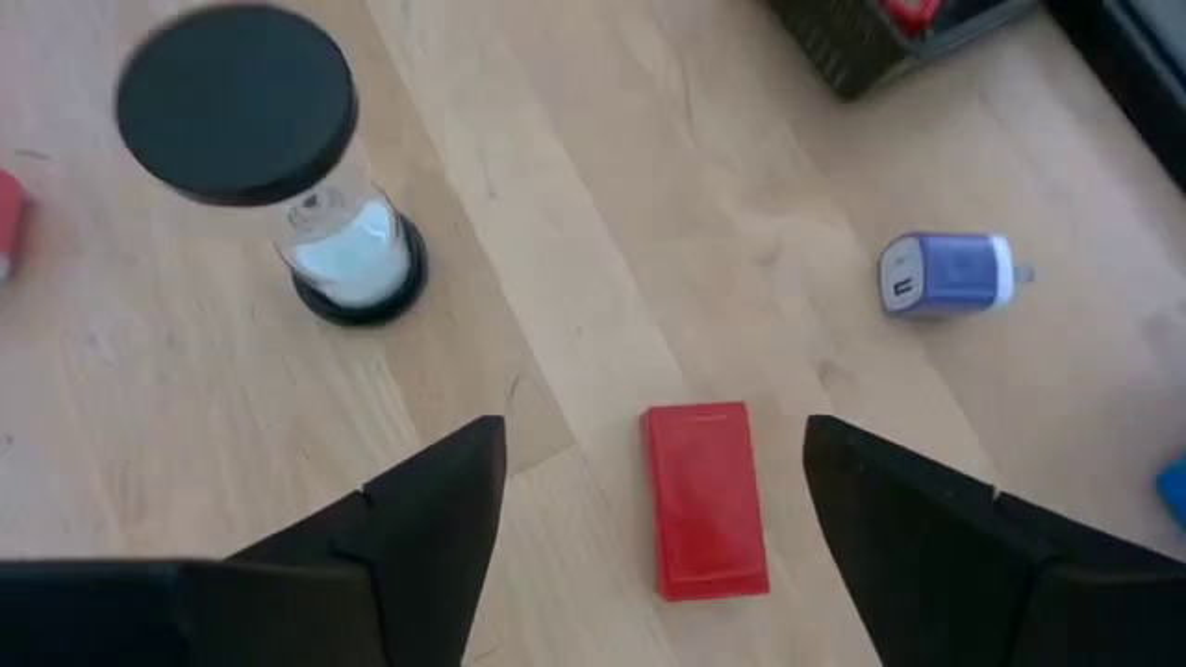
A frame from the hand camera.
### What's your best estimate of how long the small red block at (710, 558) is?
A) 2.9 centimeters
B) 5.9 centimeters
B

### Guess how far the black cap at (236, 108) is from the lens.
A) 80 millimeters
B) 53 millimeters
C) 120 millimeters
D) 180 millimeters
C

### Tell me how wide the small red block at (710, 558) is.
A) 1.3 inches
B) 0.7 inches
A

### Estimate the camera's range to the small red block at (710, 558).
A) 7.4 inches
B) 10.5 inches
A

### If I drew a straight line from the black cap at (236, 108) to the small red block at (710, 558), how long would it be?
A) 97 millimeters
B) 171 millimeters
B

